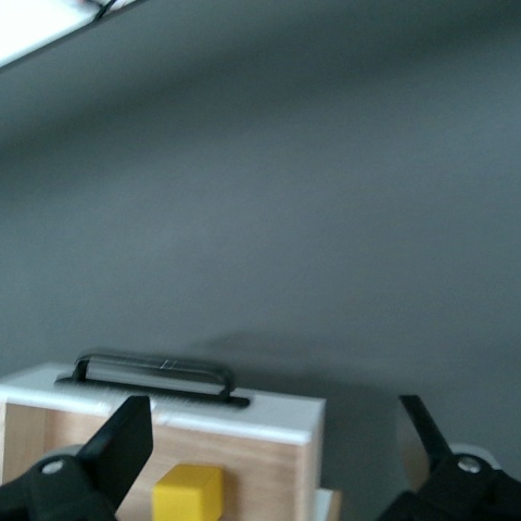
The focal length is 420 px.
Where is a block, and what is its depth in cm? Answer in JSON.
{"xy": [188, 491], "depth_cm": 38.2}
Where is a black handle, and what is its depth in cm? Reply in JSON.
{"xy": [155, 368], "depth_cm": 41.5}
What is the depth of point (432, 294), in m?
0.478
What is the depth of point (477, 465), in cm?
10.3
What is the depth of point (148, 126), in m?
0.530
